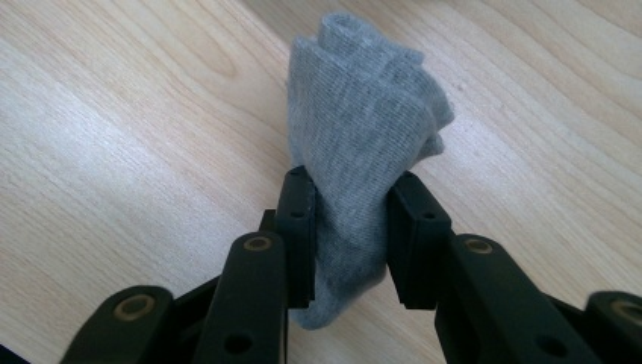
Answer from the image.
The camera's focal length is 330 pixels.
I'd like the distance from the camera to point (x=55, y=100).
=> 0.119 metres
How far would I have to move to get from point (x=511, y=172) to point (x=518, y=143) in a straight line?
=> 0.012 metres
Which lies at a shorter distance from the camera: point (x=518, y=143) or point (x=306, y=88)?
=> point (x=306, y=88)
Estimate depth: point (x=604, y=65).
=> 0.140 metres
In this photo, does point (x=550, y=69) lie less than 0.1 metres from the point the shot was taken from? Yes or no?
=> no
